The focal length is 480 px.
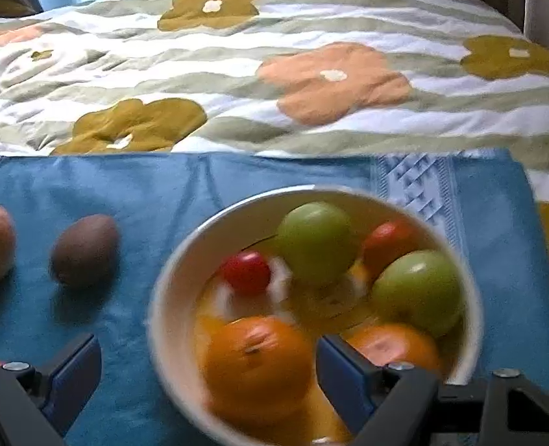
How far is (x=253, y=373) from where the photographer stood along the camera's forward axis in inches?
9.06

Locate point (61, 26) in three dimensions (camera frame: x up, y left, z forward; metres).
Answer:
(0.535, 0.555, 1.130)

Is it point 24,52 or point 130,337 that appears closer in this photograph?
point 130,337

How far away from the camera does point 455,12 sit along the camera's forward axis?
1.059 m

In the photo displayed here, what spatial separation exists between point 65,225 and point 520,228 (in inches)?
14.60

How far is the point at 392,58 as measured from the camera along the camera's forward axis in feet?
2.962

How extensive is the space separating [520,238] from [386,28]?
2.574 ft

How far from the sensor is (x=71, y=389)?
10.1 centimetres

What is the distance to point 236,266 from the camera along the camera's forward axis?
309 mm

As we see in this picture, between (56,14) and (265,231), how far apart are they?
4.153 ft

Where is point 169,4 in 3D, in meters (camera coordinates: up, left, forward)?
(0.577, 0.260, 1.162)

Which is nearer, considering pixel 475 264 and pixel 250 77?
pixel 475 264

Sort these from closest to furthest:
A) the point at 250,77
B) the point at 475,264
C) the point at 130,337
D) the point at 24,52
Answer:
the point at 130,337, the point at 475,264, the point at 250,77, the point at 24,52

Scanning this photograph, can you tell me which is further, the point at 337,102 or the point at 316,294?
the point at 337,102

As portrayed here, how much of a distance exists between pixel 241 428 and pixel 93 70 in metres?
0.943

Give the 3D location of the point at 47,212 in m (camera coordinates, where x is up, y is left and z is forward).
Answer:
(0.009, 0.200, 0.396)

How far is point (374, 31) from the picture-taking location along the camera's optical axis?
0.977m

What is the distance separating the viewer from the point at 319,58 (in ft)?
2.990

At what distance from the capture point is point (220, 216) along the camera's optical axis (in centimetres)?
33.1

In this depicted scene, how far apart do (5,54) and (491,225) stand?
3.810 ft

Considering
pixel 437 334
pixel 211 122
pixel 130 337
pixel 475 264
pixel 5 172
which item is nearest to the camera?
pixel 437 334

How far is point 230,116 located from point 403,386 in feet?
2.443

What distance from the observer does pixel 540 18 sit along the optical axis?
1.123m
